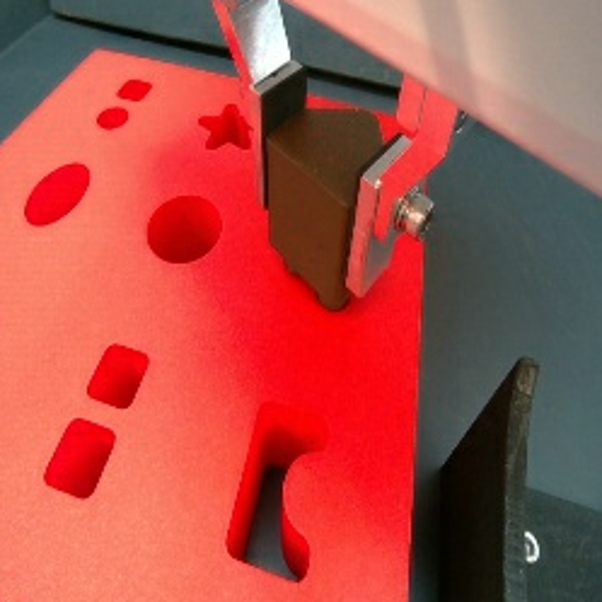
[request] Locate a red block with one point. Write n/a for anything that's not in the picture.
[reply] x=139, y=354
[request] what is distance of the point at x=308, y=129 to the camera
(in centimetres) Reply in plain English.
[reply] From the lens, the point at x=308, y=129 is about 13.5 cm away.
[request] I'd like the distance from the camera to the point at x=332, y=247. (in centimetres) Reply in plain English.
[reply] The point at x=332, y=247 is at a depth of 13.1 cm.
